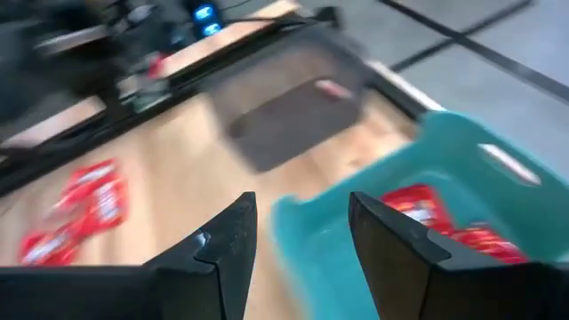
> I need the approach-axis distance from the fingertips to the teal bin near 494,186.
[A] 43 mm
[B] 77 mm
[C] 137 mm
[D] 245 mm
C
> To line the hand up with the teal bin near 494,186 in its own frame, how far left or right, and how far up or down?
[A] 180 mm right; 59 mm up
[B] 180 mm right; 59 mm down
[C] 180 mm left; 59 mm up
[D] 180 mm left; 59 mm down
B
